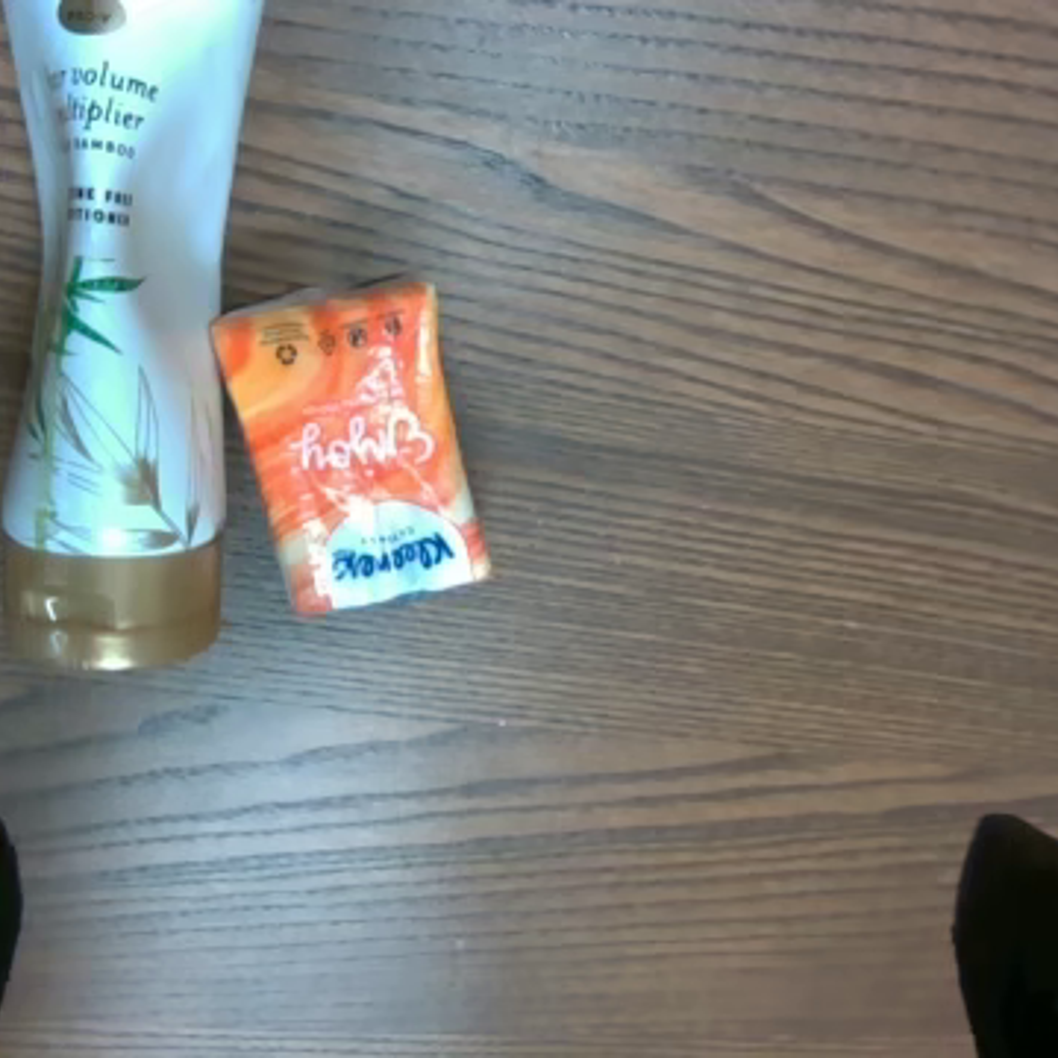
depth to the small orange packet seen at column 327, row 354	21.5 centimetres
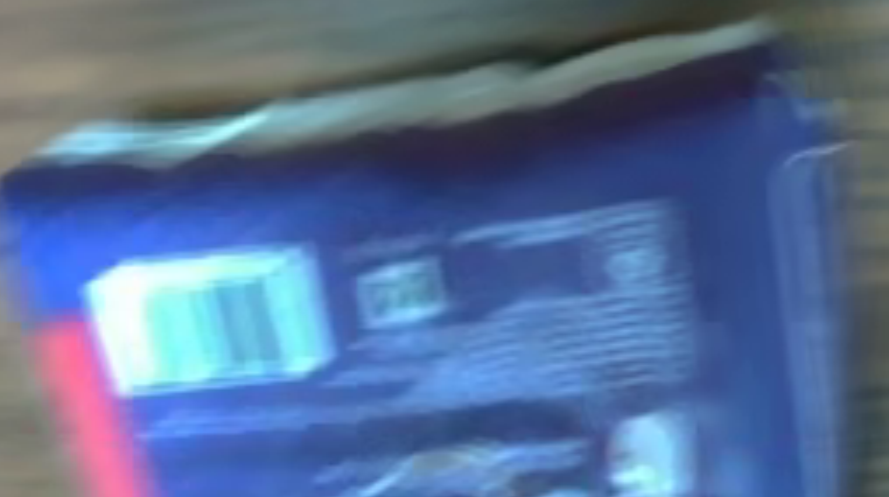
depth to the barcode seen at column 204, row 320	16.8 centimetres
